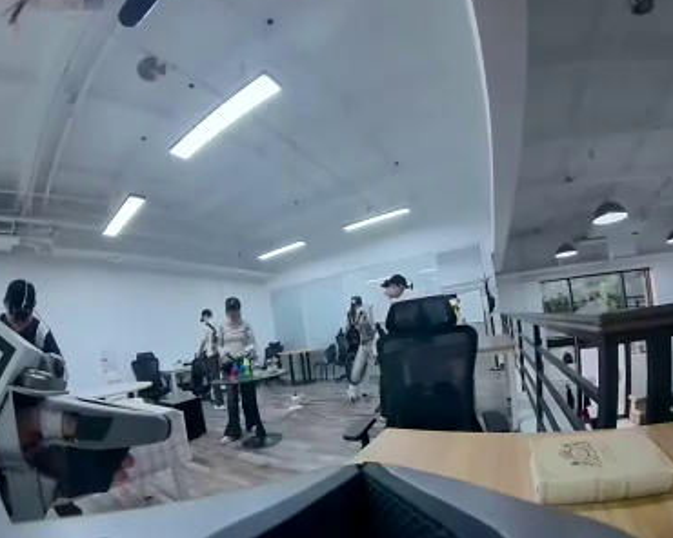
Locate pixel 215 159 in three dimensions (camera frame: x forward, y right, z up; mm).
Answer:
(3756, -1692, 1582)

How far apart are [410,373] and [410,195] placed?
4569 mm

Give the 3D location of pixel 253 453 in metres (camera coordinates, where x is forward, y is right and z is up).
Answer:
(2.264, -0.871, -1.772)

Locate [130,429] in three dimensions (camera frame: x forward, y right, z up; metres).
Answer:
(0.169, -0.171, -0.118)

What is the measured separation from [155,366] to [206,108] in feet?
13.386

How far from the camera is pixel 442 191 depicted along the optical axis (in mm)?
5043

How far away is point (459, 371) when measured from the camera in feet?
3.781

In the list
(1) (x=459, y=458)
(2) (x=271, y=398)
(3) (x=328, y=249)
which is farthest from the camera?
(3) (x=328, y=249)

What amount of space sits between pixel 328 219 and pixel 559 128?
4.498 meters

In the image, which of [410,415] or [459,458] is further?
[410,415]

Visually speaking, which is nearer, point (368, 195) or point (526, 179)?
point (526, 179)

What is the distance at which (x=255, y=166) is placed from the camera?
162.40 inches

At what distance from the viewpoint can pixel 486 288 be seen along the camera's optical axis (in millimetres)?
4595

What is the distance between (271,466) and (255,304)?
482.1 cm

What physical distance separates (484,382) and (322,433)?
2563mm

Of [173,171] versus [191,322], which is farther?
[191,322]

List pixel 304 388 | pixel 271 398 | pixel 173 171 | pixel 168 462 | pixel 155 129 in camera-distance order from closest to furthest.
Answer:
1. pixel 168 462
2. pixel 155 129
3. pixel 173 171
4. pixel 271 398
5. pixel 304 388

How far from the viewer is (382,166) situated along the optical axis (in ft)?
14.739

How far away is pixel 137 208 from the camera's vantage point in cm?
314.4

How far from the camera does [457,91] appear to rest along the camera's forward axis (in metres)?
2.866

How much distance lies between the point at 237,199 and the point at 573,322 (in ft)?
16.855

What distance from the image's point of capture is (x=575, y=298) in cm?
493.8

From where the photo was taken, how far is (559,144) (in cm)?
319.0
